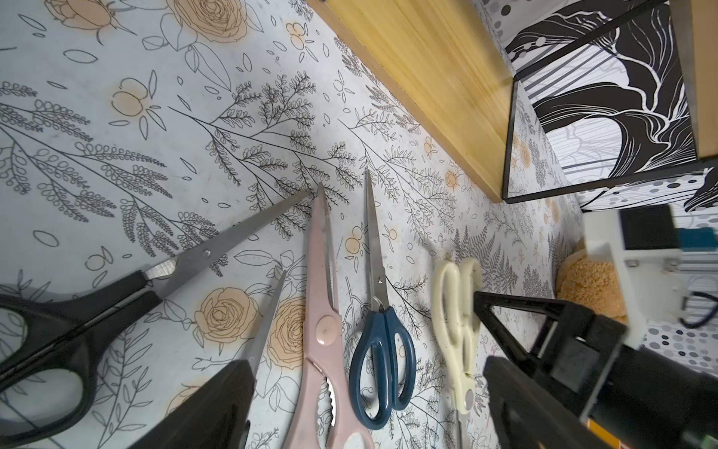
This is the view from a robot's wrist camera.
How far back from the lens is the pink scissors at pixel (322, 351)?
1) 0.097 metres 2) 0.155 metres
2
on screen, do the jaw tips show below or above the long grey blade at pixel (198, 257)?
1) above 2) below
2
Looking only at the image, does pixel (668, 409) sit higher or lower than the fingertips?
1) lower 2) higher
1
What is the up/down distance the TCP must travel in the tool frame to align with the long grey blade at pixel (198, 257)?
Up 0.020 metres
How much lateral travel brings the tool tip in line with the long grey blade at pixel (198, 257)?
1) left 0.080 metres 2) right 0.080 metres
1
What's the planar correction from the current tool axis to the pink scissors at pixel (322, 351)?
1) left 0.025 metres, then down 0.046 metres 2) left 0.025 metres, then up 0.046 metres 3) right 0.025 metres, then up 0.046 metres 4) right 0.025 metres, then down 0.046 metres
1
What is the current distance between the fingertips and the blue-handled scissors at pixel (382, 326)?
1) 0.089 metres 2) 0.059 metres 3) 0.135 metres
1
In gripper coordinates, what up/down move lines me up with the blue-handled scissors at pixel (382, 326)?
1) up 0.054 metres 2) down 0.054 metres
2
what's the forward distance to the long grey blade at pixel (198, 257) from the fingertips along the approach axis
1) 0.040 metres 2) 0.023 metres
1
